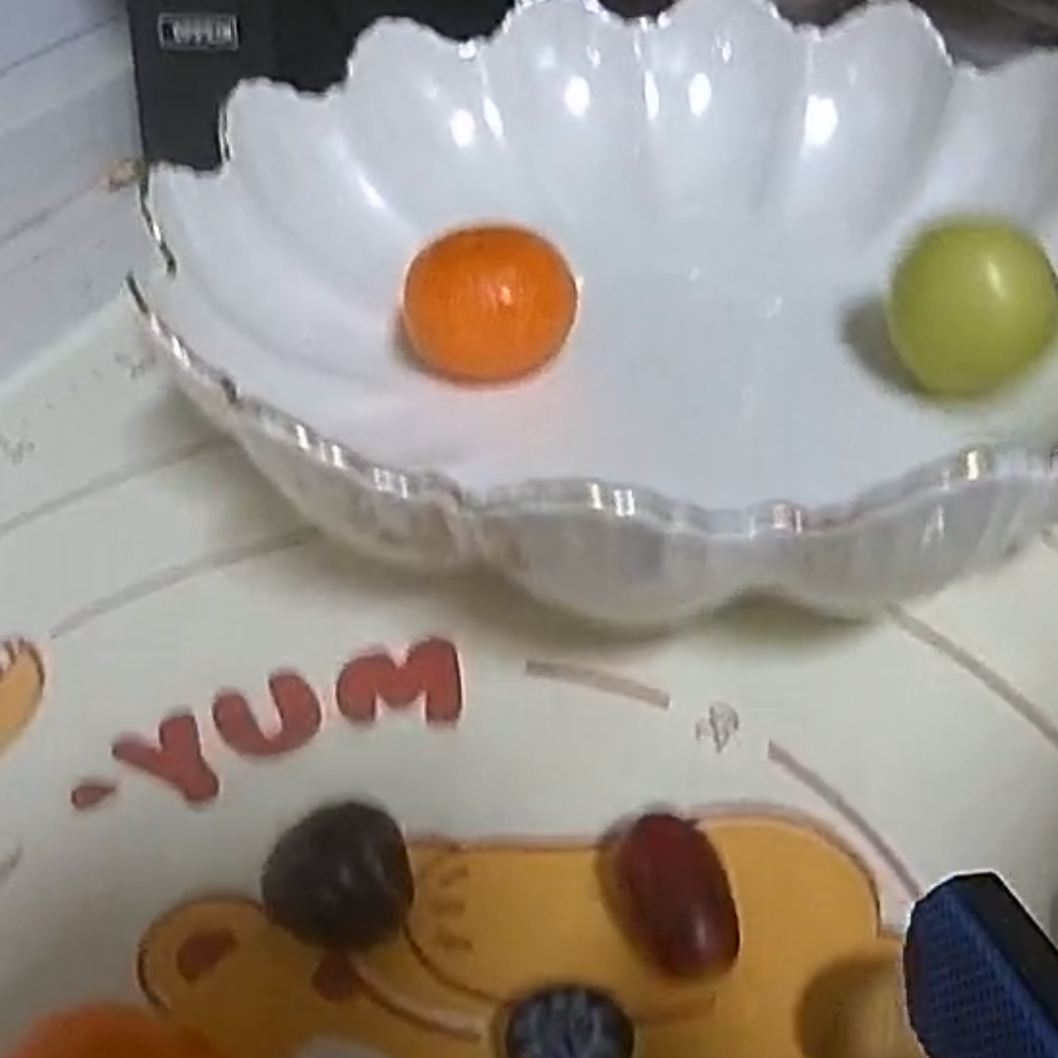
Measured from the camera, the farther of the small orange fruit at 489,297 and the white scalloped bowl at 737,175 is the white scalloped bowl.
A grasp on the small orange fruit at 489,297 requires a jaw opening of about 4.7 cm.
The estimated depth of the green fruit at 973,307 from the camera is 27.2 cm.
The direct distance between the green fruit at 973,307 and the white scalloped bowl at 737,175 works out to 13.1 cm.
